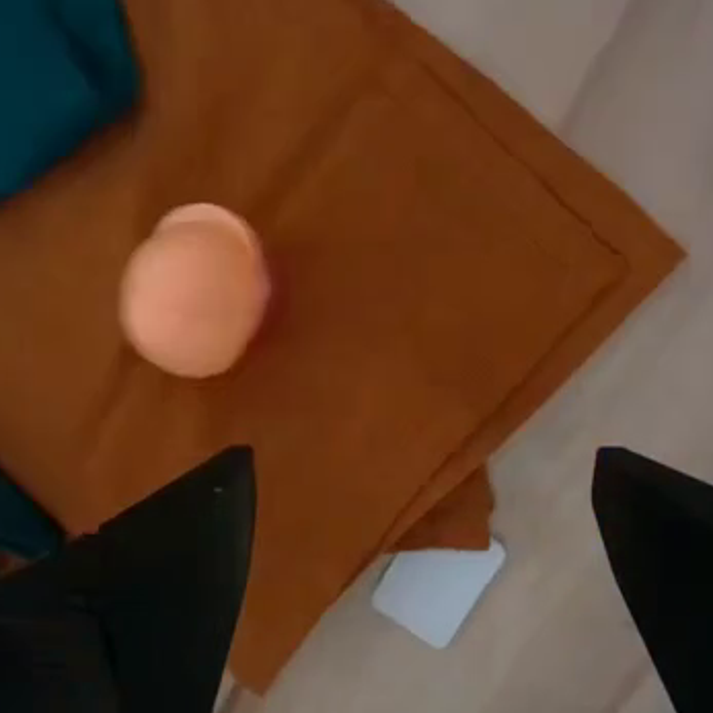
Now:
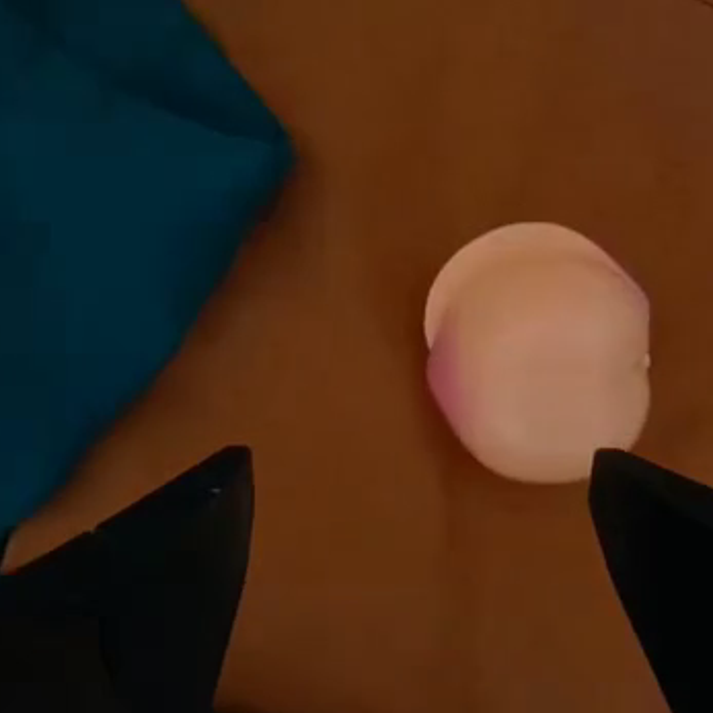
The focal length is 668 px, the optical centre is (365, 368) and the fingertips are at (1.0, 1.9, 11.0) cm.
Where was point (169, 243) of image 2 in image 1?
[34, 124]
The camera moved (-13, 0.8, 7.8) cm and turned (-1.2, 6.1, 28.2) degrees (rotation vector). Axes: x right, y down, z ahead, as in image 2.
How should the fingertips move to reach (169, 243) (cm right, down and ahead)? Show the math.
Same point in image 1: (34, 124)
Lens distortion: small
Corrected for the turn = (34, 124) rotated by (1.2, -6.1, -28.2) degrees = (-147, 309)
Disparity in x = -147 - 169 = -316 px
Pixels from centre = -147 - 365 = -512 px
Depth = (focal length * move right - pixels from centre * move ahead) / disparity = (668 * (-13) - (-512) * 7.8) / (-316) = (-8684 - (-3993.6)) / (-316) = -4690.4 / (-316) = 14.8 cm
Right of the camera = (x - centre x) * depth / focal length = (169 - 365) * 14.8 / 668 = -4.3 cm
Down from the camera = (y - centre y) * depth / focal length = (243 - 368) * 14.8 / 668 = -2.8 cm
From the fingertips = (right, down, depth) - fingertips = (-4.3, -2.8, 14.8) - (1.0, 1.9, 11.0) = (-5.3, -4.7, 3.8) cm
Between the fingers? no
